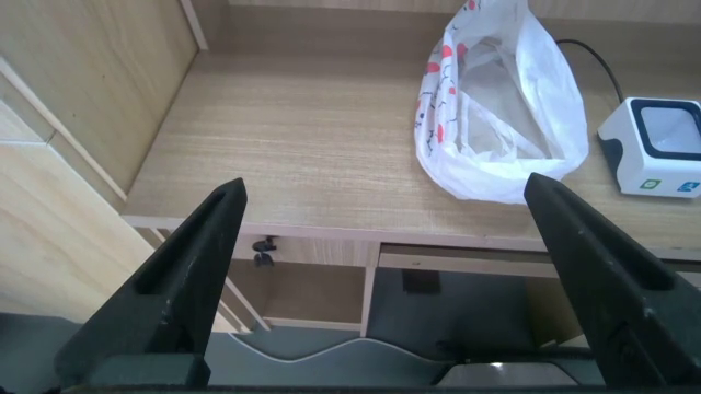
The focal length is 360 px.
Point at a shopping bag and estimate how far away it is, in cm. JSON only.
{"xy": [494, 109], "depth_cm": 51.9}
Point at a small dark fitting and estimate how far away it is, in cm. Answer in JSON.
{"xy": [261, 251], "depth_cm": 47.3}
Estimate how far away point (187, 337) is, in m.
0.08
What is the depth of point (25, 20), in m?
0.31
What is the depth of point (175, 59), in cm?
53.4
